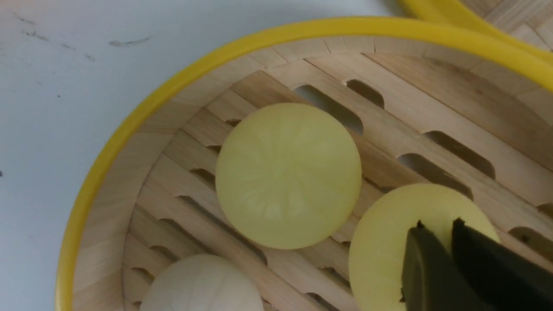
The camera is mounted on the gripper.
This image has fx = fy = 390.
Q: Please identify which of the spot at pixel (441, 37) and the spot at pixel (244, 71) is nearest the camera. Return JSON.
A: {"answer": "spot at pixel (441, 37)"}
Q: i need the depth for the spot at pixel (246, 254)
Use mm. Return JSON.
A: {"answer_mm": 175}
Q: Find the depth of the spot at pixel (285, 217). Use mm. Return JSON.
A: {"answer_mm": 141}
